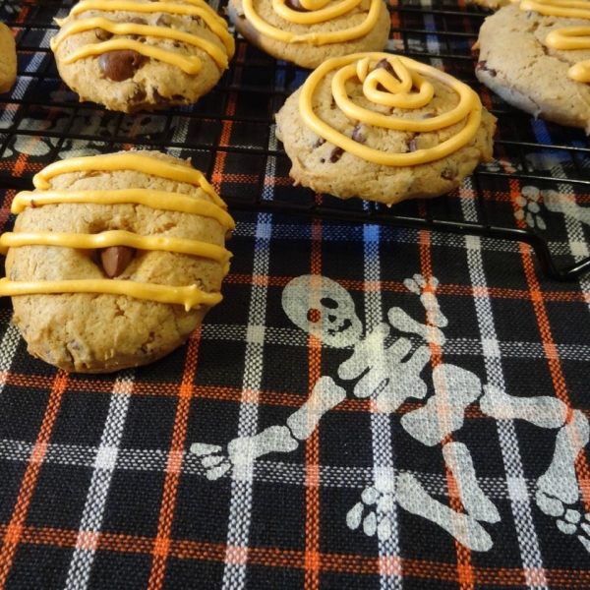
Tell me the width of the chocolate chip at x=120, y=64 in the real world. -> 1.4 centimeters.
How long is the cookie at x=383, y=130 at its longest point? -> 6.8 centimeters.
Please estimate the real-world length of the icing loop at x=391, y=94, taking its longest visible dimension. -> 5.7 centimeters.
